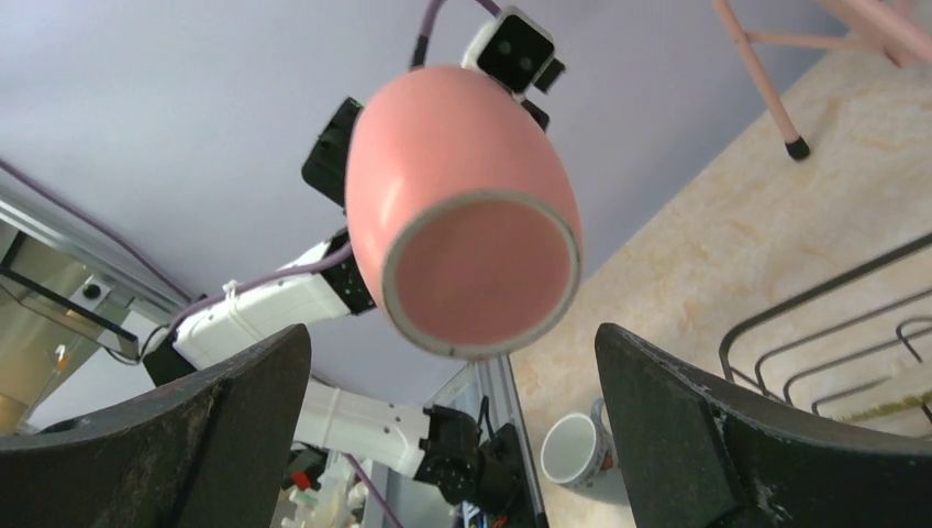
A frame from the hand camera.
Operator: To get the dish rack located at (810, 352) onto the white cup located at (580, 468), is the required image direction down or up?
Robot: Down
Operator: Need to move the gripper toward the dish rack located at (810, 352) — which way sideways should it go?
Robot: Right
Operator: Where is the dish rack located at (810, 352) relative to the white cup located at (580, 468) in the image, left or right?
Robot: Right
